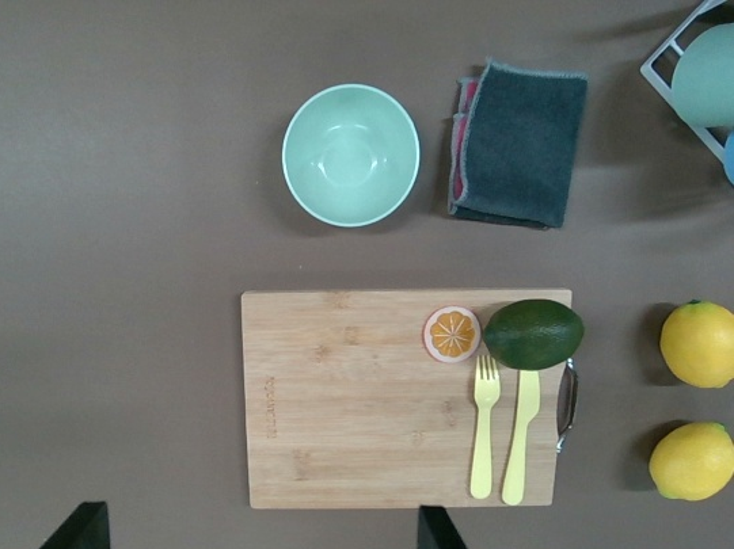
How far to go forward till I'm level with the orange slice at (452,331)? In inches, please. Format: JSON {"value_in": 14.3}
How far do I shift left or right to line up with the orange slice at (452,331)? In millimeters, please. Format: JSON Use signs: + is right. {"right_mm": 163}
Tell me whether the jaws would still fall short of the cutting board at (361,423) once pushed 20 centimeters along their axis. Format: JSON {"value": true}
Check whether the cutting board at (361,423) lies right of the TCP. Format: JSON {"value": true}
